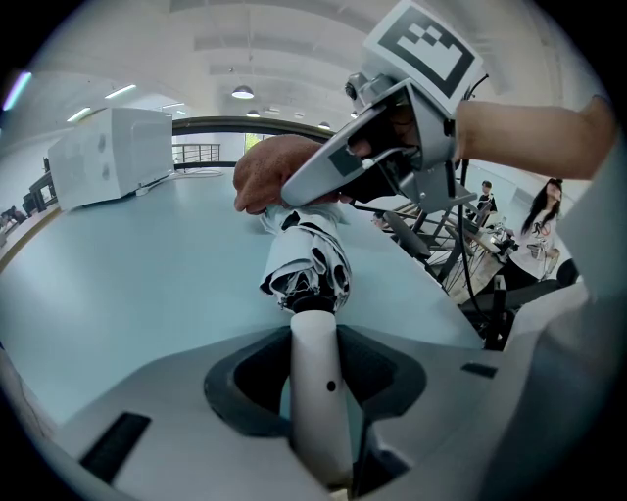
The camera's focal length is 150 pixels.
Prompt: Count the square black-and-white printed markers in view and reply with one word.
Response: One

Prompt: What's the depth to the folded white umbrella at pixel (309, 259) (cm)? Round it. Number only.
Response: 10

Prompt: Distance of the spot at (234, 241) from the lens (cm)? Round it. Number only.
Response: 19

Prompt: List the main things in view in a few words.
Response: Folded umbrella, table, white box-shaped appliance, hand, gripper, people, ceiling lights

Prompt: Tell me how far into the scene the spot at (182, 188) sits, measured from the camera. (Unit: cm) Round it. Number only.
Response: 34

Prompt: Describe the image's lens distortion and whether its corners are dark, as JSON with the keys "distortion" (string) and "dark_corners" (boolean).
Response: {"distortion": "fisheye", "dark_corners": true}

